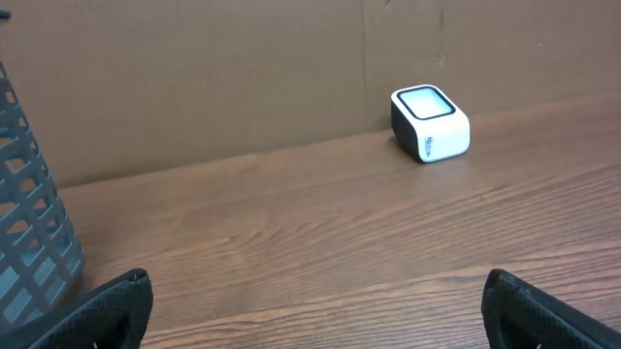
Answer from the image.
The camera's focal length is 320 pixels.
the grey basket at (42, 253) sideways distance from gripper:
0.245 m left
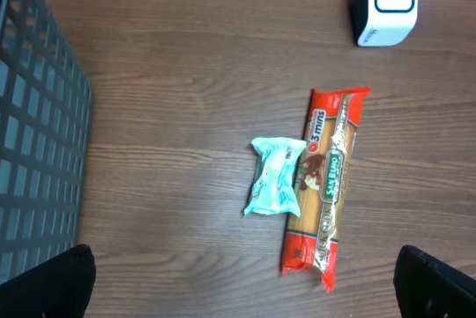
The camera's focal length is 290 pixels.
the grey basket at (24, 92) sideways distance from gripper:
0.195 m left
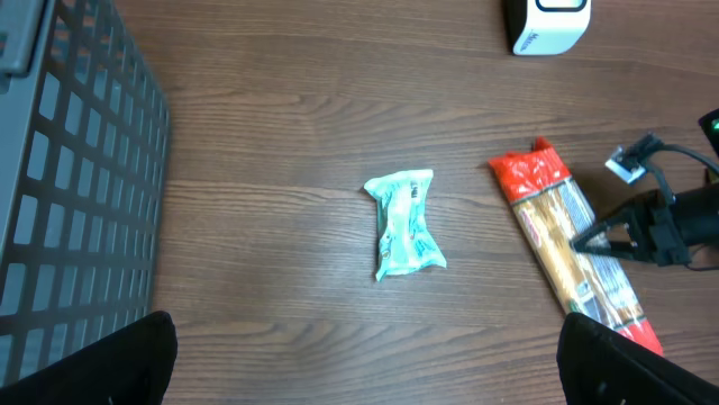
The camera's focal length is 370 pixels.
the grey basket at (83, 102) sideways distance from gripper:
0.188 m left
